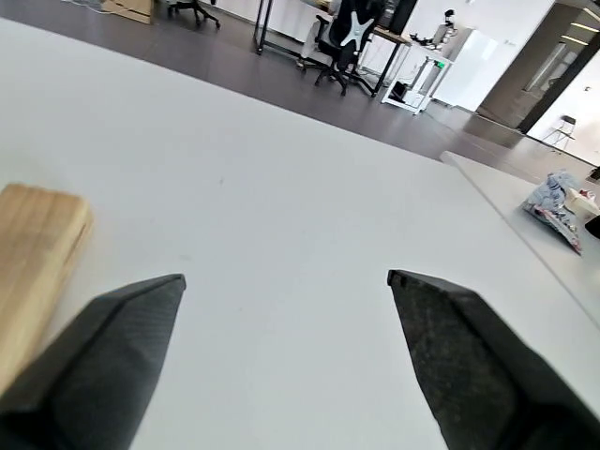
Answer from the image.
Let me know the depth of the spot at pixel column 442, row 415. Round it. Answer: around 3 inches
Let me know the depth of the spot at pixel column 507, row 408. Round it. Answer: around 2 inches
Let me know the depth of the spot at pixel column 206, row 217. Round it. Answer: around 9 inches
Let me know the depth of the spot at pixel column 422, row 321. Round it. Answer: around 3 inches
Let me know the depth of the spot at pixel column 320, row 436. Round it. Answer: around 6 inches
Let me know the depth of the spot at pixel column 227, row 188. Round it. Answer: around 10 inches
